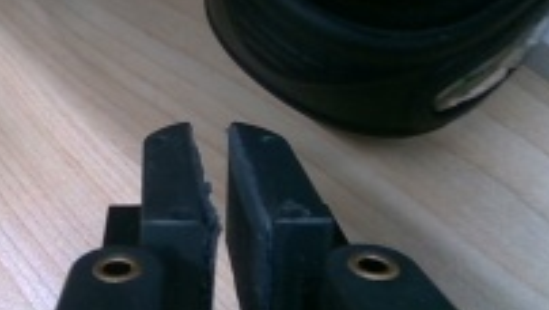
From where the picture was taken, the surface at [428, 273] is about six inches away.
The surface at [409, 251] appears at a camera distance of six inches.
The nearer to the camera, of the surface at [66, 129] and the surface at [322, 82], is the surface at [322, 82].
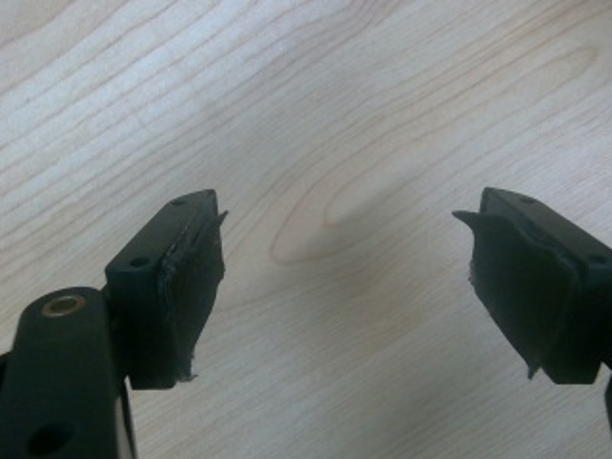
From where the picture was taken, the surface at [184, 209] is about four inches away.
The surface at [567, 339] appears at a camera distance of three inches.
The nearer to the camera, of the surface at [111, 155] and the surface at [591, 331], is the surface at [591, 331].
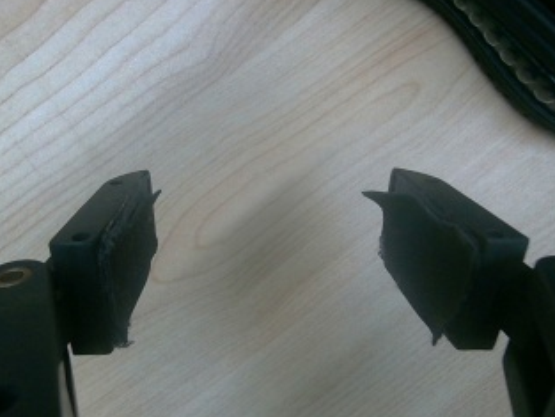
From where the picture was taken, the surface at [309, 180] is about six inches away.
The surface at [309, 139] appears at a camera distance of six inches.
